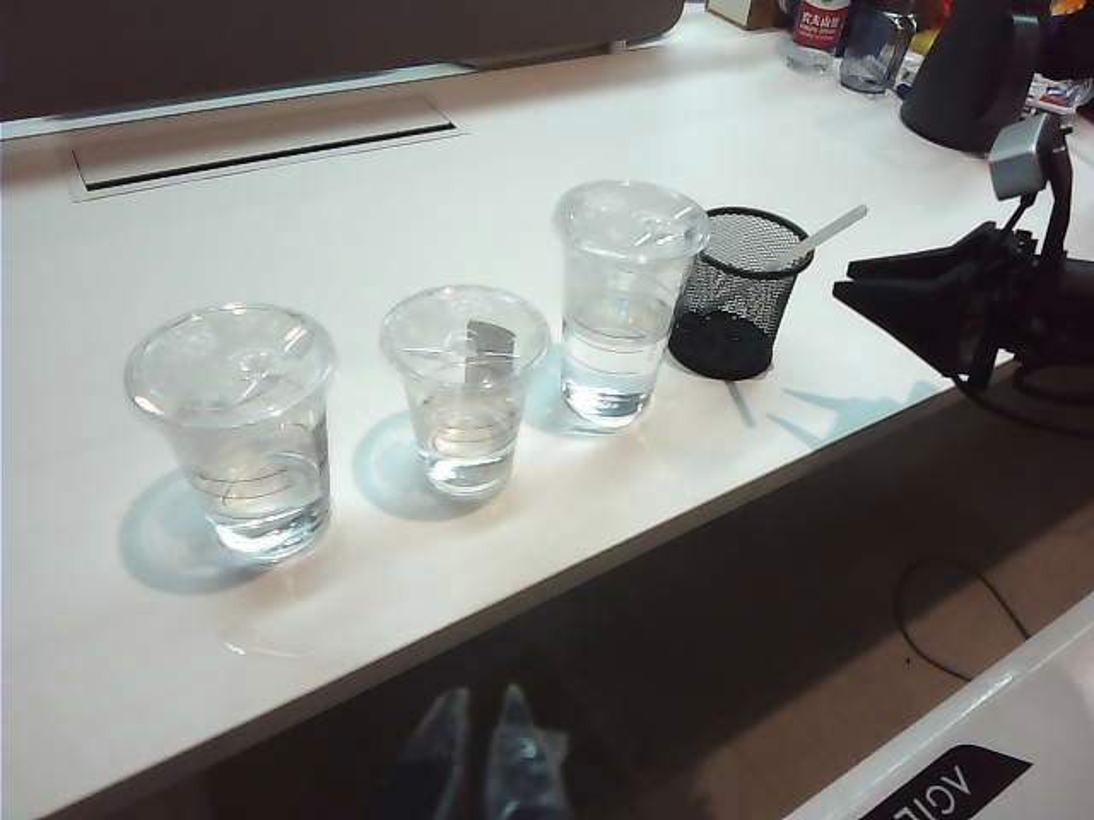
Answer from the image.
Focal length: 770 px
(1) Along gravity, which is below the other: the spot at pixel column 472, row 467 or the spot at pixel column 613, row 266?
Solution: The spot at pixel column 472, row 467
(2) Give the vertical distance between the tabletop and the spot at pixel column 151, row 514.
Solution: About 0.0 inches
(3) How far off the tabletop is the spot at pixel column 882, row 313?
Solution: About 4.6 inches
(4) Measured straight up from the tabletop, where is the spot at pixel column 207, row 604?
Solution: About 0.0 inches
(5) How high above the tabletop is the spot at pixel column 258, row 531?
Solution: About 1.2 inches
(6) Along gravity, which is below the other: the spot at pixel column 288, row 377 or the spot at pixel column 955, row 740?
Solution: The spot at pixel column 955, row 740
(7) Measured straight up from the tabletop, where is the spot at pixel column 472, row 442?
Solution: About 2.1 inches
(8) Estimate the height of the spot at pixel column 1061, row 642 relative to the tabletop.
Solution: About 0.8 inches
